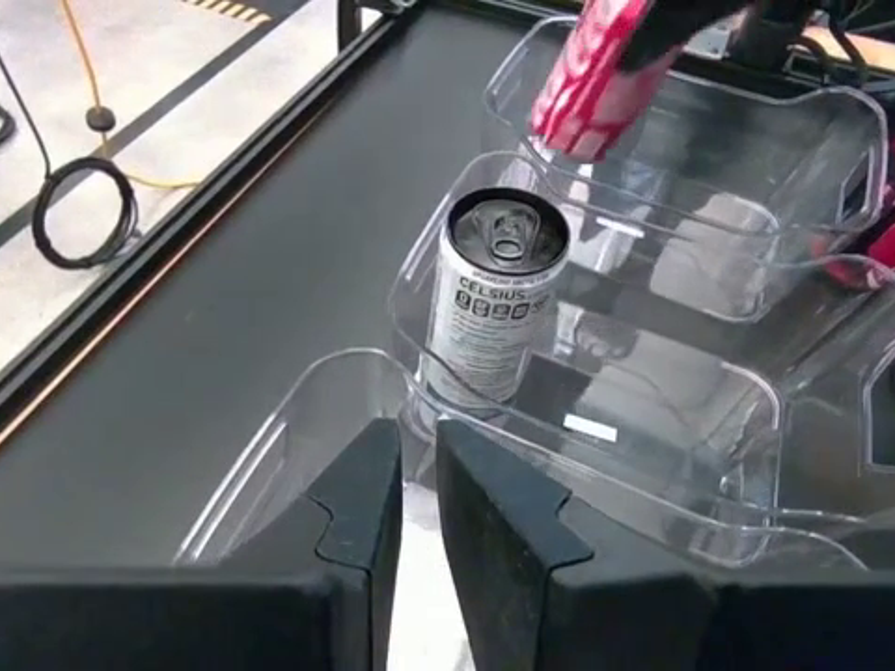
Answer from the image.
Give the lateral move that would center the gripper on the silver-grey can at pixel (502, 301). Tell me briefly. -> Estimate: 1.8 inches to the right.
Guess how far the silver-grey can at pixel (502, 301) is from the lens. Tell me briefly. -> It's 10.3 inches away.
